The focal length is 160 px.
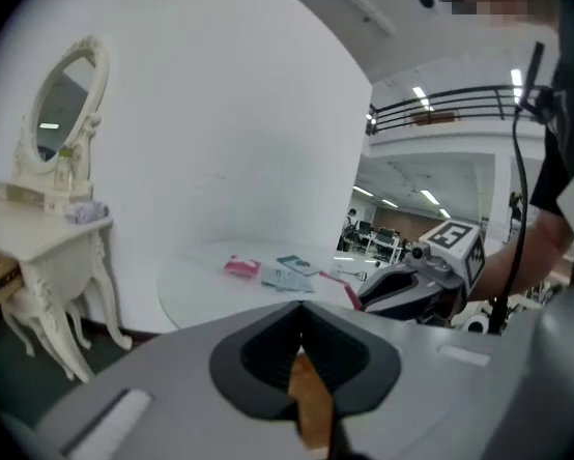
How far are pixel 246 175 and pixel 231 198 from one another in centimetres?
12.2

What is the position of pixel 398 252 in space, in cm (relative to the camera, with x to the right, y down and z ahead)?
(402.3, 82.4, 485.1)

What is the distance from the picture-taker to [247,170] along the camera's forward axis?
2.228 ft

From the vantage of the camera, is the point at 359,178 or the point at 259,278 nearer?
the point at 259,278

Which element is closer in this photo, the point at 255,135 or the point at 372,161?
the point at 255,135

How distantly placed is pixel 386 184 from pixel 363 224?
1.72 meters

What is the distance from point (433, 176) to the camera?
266.1 cm

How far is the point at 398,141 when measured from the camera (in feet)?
7.09

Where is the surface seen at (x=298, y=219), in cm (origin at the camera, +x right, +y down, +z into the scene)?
(6.4, -6.0, 84.9)

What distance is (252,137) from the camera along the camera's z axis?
25.51 inches

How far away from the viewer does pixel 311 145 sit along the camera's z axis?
0.77 metres

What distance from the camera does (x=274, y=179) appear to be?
74.0 cm

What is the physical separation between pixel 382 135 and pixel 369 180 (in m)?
2.31

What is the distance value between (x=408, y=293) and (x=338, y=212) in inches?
33.77

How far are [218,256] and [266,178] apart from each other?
42.3 centimetres

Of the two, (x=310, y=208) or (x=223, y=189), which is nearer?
(x=223, y=189)

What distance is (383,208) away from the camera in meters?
5.94

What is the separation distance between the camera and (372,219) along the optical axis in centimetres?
579.0

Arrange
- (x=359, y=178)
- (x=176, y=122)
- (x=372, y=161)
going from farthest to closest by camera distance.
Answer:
(x=359, y=178)
(x=372, y=161)
(x=176, y=122)

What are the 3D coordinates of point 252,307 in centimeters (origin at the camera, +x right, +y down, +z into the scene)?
(-7.2, 15.7, 30.0)

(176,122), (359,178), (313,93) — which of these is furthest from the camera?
(359,178)

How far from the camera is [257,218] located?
75.3cm

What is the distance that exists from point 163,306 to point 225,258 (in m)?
0.27
